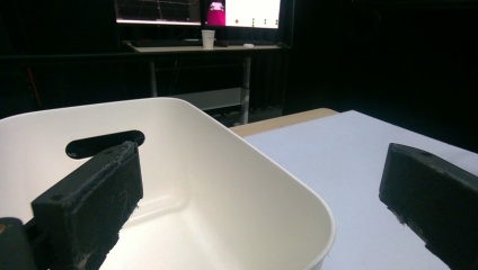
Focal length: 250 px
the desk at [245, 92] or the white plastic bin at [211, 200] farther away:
desk
